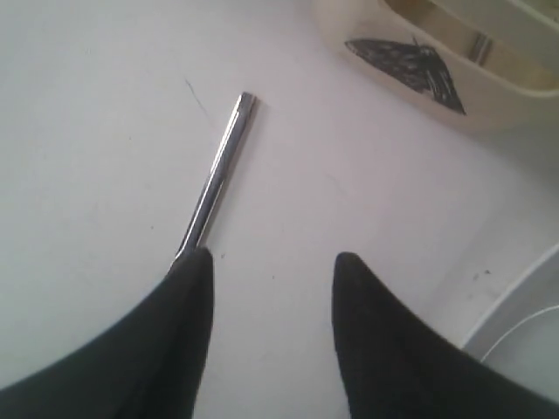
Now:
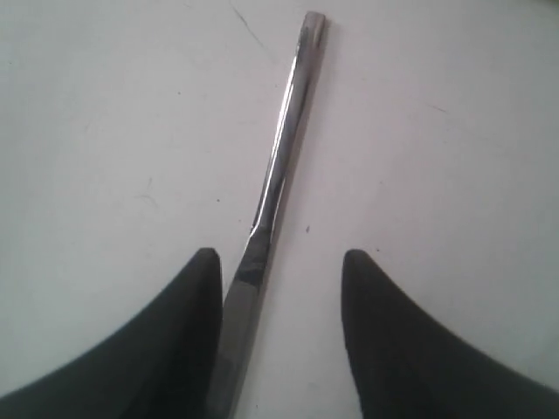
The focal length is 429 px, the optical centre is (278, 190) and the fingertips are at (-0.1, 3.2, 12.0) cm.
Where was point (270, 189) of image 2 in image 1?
[197, 222]
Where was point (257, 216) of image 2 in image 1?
[183, 242]
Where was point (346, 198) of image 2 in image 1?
[258, 235]
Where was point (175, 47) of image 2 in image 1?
[131, 102]
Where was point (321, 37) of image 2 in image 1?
[251, 113]
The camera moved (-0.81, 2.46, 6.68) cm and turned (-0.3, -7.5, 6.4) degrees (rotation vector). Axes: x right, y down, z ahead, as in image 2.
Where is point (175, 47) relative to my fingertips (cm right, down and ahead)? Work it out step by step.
In image 1: (131, 102)
Lens distortion: small
With the camera's turn undone = (131, 102) rotated by (0.3, 7.5, -6.4) degrees = (183, 116)
Disparity in y = 116 - 47 = 69 px
Pixels from centre = 116 - 190 = -74 px
Depth = (focal length * move down - pixels from centre * move ahead) / disparity = (429 * 2.46 - (-74) * 6.68) / 69 = (1055.34 - (-494.32)) / 69 = 1549.66 / 69 = 22.5 cm
Right of the camera = (x - centre x) * depth / focal length = (175 - 278) * 22.5 / 429 = -5.4 cm
Down from the camera = (y - centre y) * depth / focal length = (47 - 190) * 22.5 / 429 = -7.5 cm
Offset = (right, down, depth) - fingertips = (-5.4, -7.5, 22.5) - (-0.1, 3.2, 12.0) = (-5.3, -10.7, 10.5) cm
Between the fingers? no
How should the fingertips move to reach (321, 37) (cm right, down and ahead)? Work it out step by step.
In image 1: (251, 113)
Lens distortion: small
With the camera's turn undone = (251, 113) rotated by (0.3, 7.5, -6.4) degrees = (299, 111)
Disparity in y = 111 - 37 = 74 px
Pixels from centre = 111 - 190 = -79 px
Depth = (focal length * move down - pixels from centre * move ahead) / disparity = (429 * 2.46 - (-79) * 6.68) / 74 = (1055.34 - (-527.72)) / 74 = 1583.06 / 74 = 21.4 cm
Right of the camera = (x - centre x) * depth / focal length = (321 - 278) * 21.4 / 429 = 2.1 cm
Down from the camera = (y - centre y) * depth / focal length = (37 - 190) * 21.4 / 429 = -7.6 cm
Offset = (right, down, depth) - fingertips = (2.1, -7.6, 21.4) - (-0.1, 3.2, 12.0) = (2.2, -10.8, 9.4) cm
Between the fingers? no
